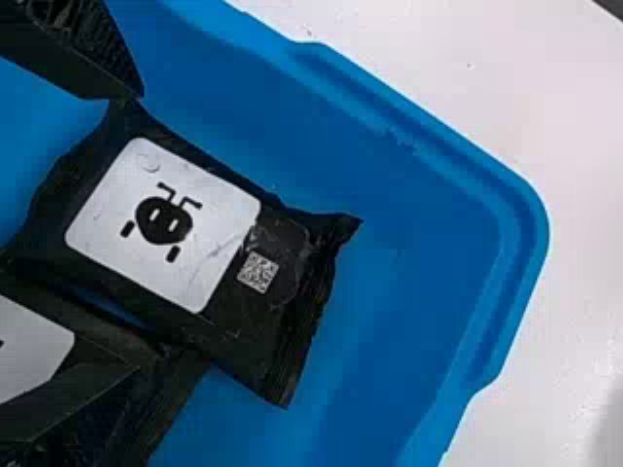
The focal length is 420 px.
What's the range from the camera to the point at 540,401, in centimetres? 24 cm.
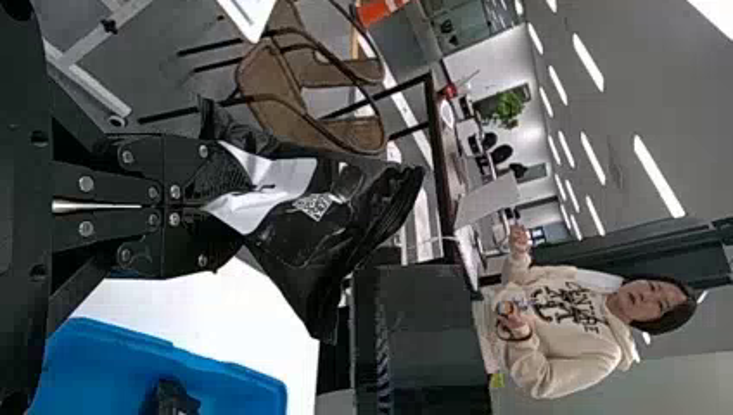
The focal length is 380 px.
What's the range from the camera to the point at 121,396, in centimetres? 41 cm.
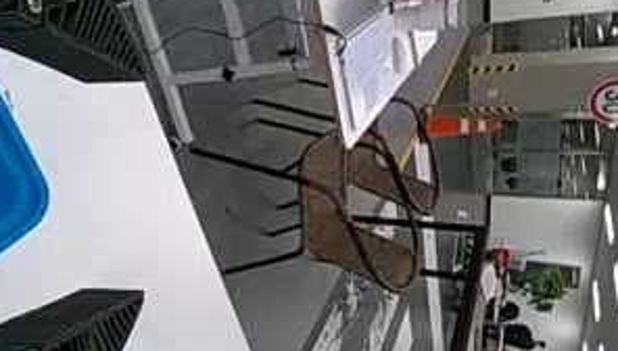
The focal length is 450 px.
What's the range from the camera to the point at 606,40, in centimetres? 878 cm.
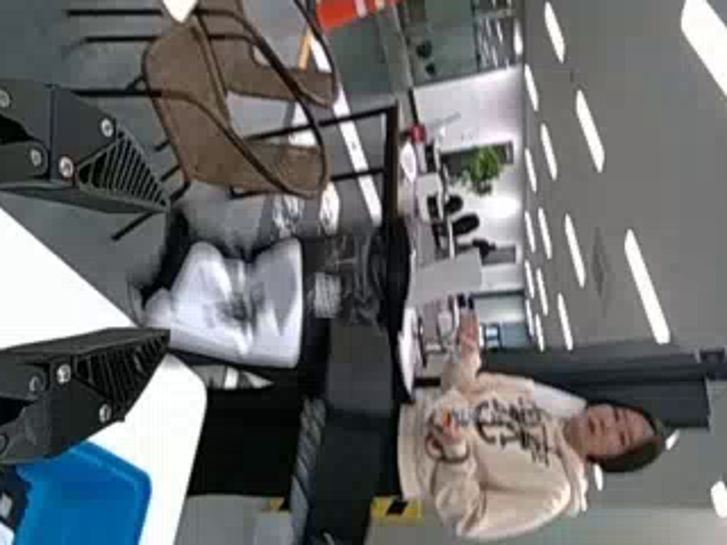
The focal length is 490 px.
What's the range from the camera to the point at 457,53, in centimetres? 1045 cm.
